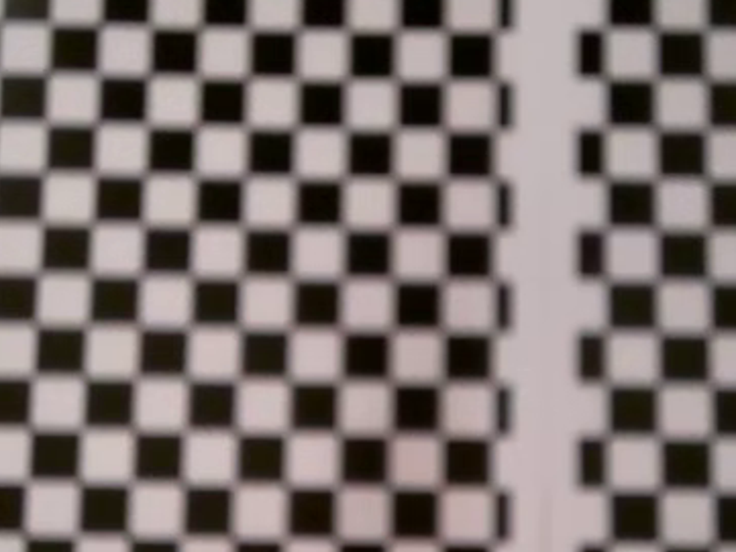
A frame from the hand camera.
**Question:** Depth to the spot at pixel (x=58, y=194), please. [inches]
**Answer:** 3.5 in.

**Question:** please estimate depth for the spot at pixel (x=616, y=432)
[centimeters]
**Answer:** 8.6 cm.

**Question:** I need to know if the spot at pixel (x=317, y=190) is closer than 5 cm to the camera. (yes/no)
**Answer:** No.

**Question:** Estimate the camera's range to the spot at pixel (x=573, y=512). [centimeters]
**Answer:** 8.5 cm.

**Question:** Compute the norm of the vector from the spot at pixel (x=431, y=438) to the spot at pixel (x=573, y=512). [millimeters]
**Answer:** 19 mm.

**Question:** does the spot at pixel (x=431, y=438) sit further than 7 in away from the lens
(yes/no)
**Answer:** No.

